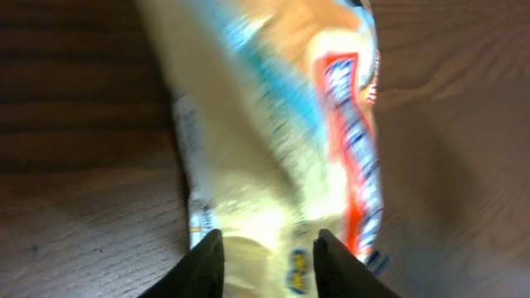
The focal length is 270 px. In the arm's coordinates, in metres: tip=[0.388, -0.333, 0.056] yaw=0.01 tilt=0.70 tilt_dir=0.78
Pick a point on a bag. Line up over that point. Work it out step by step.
Bag: pixel (281, 124)
Spot straight below the gripper: (238, 229)
Gap right in the image: about 0.007 m
Gap up in the image: about 0.043 m
Image right, in the arm's axes = (cos(yaw), sin(yaw)) = (cos(0.01), sin(0.01)) = (1.000, 0.010)
Image up, in the arm's axes = (-sin(yaw), cos(yaw)) = (-0.010, 1.000)
Move = gap right * image right + gap up * image up = 0.007 * (1.000, 0.010) + 0.043 * (-0.010, 1.000) = (0.007, 0.043) m
New position = tip + move = (0.388, -0.333) + (0.007, 0.043) = (0.395, -0.290) m
Distance to move = sqrt(0.007^2 + 0.043^2) = 0.044 m
Lined up before moving (within 0.02 m)? 0.044 >= 0.02, so no
